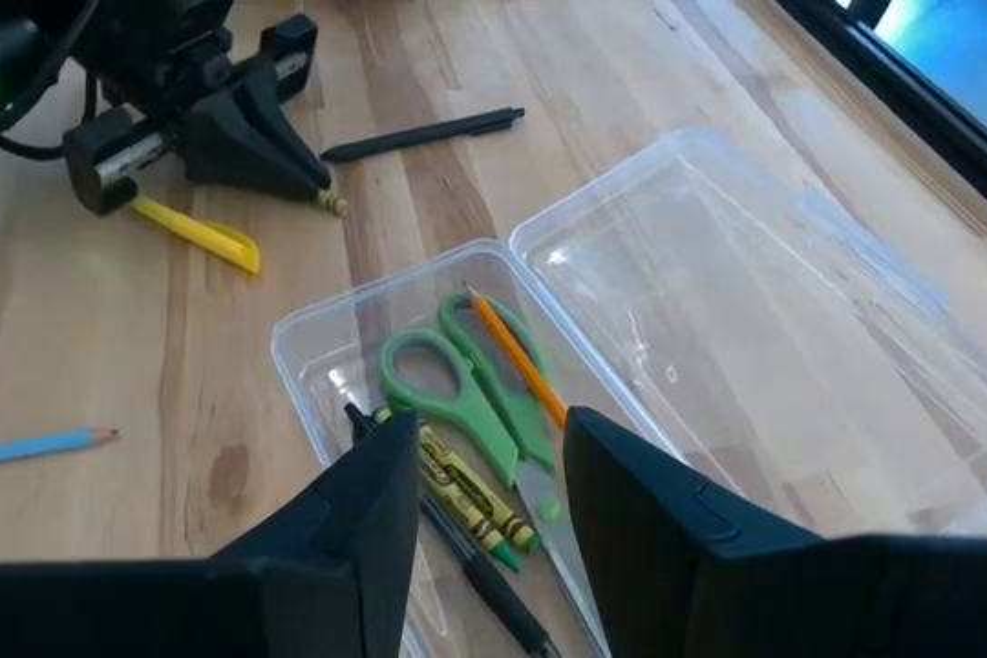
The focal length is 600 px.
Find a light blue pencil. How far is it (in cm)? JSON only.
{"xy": [79, 439], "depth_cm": 27.0}
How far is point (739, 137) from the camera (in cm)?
41.2
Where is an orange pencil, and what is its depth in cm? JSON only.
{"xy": [481, 304], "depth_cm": 30.9}
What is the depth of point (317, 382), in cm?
29.2
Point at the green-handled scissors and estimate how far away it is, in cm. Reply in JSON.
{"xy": [492, 408], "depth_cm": 28.1}
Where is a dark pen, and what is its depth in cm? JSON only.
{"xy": [488, 583], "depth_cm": 23.1}
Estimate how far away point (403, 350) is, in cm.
29.8
